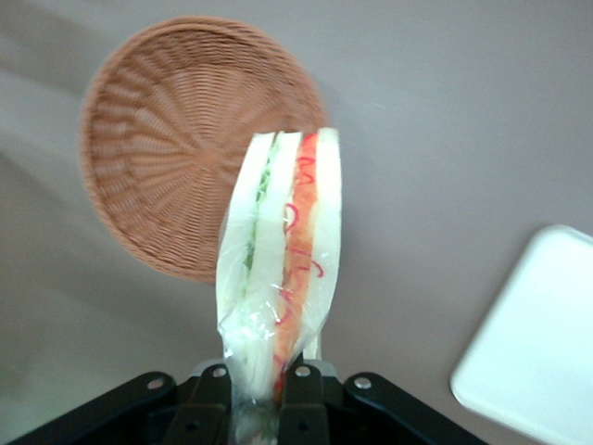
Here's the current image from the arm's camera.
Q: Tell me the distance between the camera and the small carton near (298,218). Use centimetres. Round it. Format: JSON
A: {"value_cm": null}
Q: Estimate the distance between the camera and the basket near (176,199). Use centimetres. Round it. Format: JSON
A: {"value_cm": 46}
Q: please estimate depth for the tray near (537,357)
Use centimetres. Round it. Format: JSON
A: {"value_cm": 47}
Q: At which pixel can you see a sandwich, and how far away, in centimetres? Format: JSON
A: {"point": [283, 269], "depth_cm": 15}
